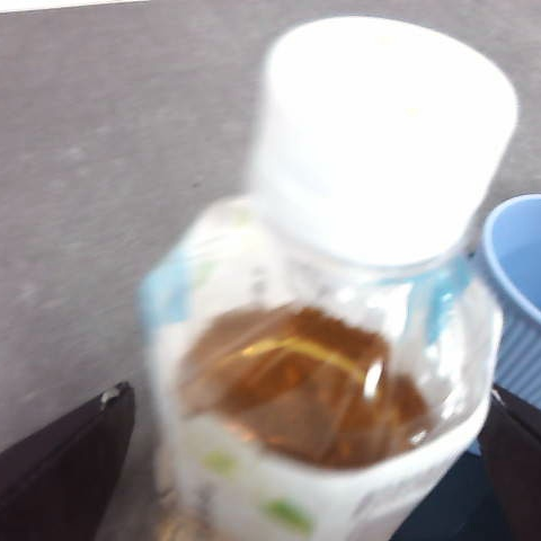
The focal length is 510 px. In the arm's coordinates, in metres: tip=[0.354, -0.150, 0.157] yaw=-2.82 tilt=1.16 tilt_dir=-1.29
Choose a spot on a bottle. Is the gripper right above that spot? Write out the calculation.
Bottle: at (322, 371)
Spot straight below the gripper: (308, 394)
Offset right in the image ≈ -0.001 m
Offset up in the image ≈ -0.023 m, after correcting for the viewing angle (in raw pixels, the point is above the landing spot)
Image right, in the arm's axes = (cos(yaw), sin(yaw)) = (cos(-2.82), sin(-2.82)) = (-0.949, -0.316)
Image up, in the arm's axes = (-sin(yaw), cos(yaw)) = (0.316, -0.949)
Move = offset right * image right + offset up * image up = -0.001 * (-0.949, -0.316) + (-0.023) * (0.316, -0.949) = (-0.006, 0.022) m
Goal = tip + move = (0.354, -0.150) + (-0.006, 0.022) = (0.348, -0.128) m
Distance to move = sqrt((-0.006)^2 + 0.022^2) = 0.023 m
Lined up (within 0.02 m)? 0.023 >= 0.02, so no
